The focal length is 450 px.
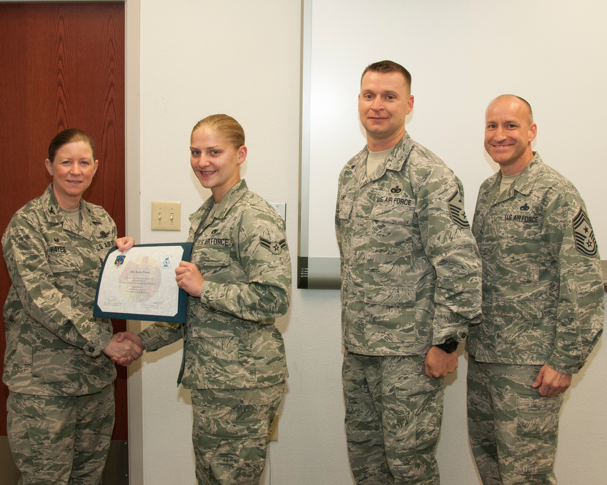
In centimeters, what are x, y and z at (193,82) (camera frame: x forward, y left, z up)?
(211, 51, 74)

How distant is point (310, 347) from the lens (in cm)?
213

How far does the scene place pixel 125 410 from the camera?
2281 millimetres

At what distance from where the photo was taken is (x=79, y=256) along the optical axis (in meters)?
1.70

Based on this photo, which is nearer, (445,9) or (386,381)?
(386,381)

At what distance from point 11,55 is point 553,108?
2.58 metres

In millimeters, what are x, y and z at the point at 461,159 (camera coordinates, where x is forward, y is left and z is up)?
(2074, -719, 377)

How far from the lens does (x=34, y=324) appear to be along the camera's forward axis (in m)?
1.64

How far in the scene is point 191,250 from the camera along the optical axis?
4.73ft

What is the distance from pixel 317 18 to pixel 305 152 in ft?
1.97

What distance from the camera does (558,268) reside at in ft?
4.90

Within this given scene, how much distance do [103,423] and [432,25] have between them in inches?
85.8

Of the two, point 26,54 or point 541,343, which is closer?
point 541,343

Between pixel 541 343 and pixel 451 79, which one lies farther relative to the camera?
pixel 451 79

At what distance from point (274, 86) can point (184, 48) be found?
448mm

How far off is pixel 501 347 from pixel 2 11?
2.70 m

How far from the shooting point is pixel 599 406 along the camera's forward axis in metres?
2.06

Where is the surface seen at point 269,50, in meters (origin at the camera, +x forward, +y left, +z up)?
(2.09, 0.16, 0.88)

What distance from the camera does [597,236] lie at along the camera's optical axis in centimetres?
206

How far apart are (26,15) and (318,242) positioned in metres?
1.80

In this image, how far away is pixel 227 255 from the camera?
4.51 ft
